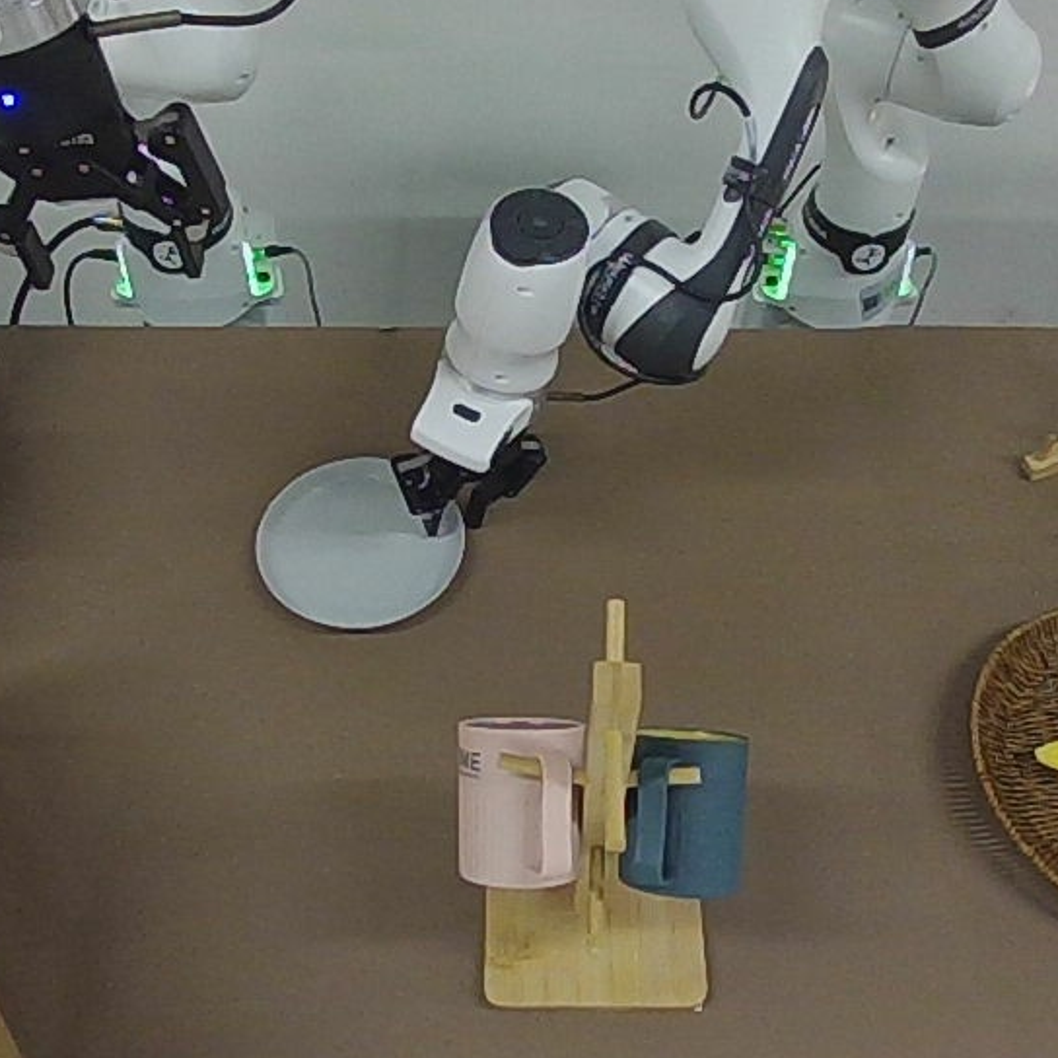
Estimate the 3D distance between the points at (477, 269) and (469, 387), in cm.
10.3
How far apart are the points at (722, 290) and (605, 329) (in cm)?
9.1
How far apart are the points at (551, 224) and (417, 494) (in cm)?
29.3
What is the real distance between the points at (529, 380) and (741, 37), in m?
0.281
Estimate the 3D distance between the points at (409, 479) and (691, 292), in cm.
28.7
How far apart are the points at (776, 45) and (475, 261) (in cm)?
25.6
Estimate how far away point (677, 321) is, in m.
0.865
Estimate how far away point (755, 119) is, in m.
0.842
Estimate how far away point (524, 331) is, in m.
0.848
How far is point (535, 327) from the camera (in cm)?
84.6
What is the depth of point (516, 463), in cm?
106.3
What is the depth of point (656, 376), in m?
0.909
